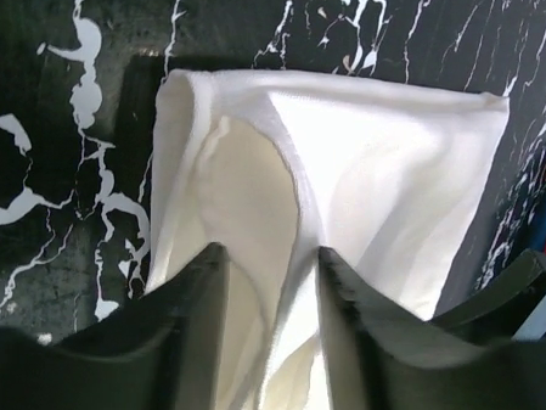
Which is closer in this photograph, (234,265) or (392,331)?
(392,331)

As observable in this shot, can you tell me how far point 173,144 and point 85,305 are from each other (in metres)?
0.060

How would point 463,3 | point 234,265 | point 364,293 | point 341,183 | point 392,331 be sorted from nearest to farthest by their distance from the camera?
point 392,331 → point 364,293 → point 234,265 → point 341,183 → point 463,3

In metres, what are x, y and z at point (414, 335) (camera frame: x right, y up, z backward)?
(0.023, -0.021, -0.078)

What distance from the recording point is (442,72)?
25.4 cm

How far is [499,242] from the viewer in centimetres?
45.9

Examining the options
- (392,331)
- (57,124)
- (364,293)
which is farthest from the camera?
(57,124)

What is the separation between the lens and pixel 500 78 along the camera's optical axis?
0.312m

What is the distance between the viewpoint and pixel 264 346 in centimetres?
14.6

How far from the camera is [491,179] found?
0.375 metres

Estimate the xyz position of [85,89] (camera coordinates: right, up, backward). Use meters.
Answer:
(-0.050, 0.031, -0.126)

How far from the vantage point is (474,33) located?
26.4 cm

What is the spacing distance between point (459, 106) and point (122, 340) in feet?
0.779

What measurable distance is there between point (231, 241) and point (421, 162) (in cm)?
12.5

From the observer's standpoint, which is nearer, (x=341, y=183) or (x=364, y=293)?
(x=364, y=293)

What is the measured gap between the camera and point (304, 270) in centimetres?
14.2

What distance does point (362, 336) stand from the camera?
83 mm

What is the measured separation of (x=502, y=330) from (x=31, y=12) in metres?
0.238

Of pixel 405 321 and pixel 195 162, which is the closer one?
pixel 405 321

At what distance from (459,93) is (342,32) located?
0.112 meters

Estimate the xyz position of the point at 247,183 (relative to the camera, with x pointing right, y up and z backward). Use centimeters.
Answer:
(-0.8, 0.7, -14.4)

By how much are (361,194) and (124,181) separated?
0.361 ft

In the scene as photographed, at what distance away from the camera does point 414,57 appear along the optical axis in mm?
230
